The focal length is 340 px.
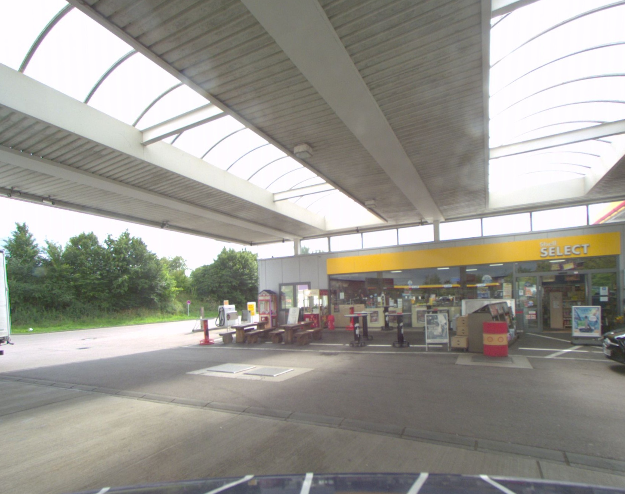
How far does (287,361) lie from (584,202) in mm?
12539

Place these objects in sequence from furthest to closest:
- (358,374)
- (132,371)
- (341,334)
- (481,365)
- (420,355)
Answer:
1. (341,334)
2. (420,355)
3. (132,371)
4. (481,365)
5. (358,374)

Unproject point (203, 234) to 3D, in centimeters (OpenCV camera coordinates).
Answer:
(-540, -53, 1699)

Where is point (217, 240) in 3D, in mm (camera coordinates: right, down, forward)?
(-4901, -261, 17635)

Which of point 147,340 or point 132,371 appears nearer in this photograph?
point 132,371

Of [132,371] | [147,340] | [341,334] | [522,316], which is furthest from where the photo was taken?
[147,340]

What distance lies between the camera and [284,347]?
12845 millimetres

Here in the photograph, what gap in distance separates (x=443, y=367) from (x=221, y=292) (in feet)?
116

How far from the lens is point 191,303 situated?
34.4 m

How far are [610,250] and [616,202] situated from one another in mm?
1842

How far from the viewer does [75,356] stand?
13056 millimetres

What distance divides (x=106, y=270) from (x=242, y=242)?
1751cm

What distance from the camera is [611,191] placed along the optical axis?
39.3 feet

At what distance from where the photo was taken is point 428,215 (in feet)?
45.2

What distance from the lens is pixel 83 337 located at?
67.6 feet

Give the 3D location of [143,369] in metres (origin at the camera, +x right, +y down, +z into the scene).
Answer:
(-4.93, 3.52, 9.37)

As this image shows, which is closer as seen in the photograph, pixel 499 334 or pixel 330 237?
pixel 499 334

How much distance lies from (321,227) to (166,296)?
2503cm

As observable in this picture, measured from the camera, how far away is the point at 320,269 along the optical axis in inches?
695

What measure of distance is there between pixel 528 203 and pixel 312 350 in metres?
9.84

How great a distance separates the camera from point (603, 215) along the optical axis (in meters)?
16.7

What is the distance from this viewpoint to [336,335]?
50.3ft

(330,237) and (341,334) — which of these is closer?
(341,334)
